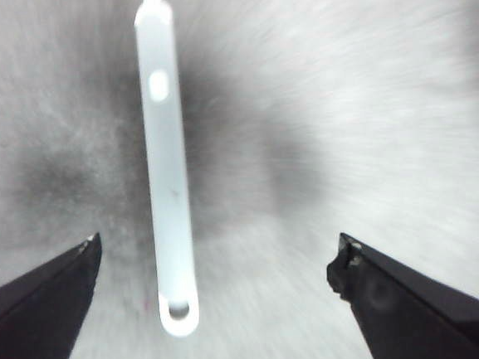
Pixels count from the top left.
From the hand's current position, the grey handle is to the left.
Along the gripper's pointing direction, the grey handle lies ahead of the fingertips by 0.061 m.
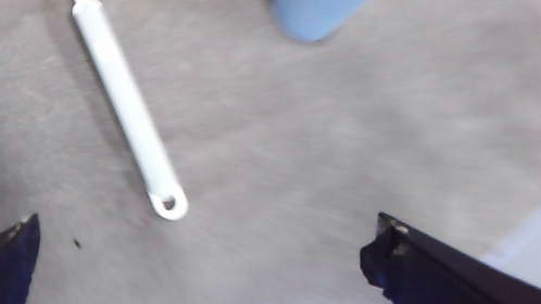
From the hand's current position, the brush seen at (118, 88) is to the left.
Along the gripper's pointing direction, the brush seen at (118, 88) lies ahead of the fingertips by 0.206 m.
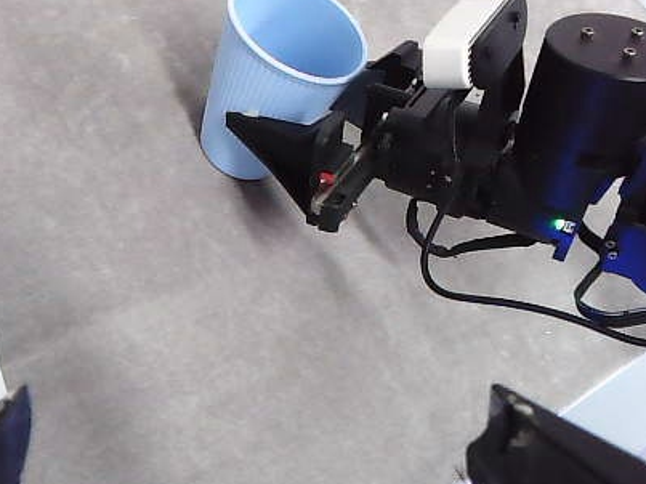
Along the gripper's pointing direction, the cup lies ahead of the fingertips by 0.286 m.
